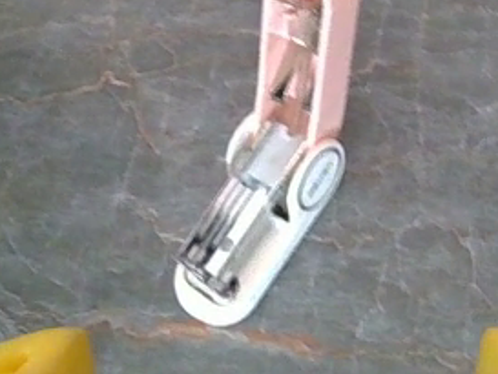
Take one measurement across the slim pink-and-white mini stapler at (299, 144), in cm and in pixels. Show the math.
Actual size ≈ 3.4 cm
Edge pixels: (237, 126), (344, 158)
Size in the image = sqrt((344 - 237)^2 + (158 - 126)^2) = 112 px
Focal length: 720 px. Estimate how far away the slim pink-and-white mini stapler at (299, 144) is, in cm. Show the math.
Depth = focal length * actual size / size in the image = 720 * 3.4 / 112 = 21.9 cm
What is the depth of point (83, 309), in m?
0.232
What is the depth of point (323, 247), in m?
0.218
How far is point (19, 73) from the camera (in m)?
0.295
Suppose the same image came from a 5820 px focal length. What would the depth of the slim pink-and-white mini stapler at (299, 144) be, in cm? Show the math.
Depth = focal length * actual size / size in the image = 5820 * 3.4 / 112 = 176.7 cm
